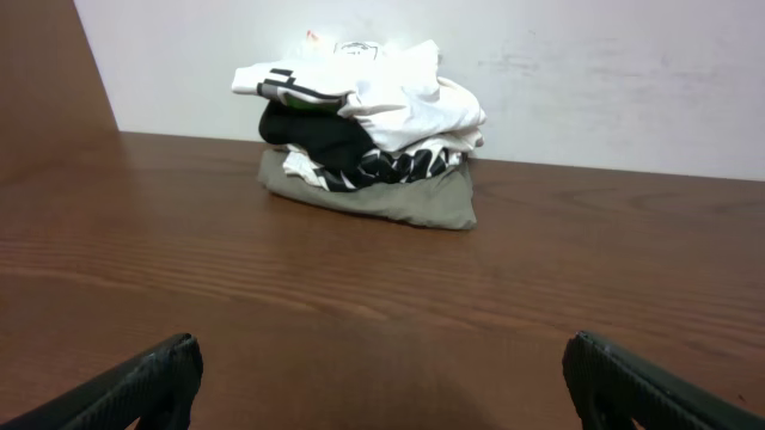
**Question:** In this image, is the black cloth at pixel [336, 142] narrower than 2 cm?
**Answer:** No

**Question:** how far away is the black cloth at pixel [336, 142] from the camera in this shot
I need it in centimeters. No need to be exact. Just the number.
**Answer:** 42

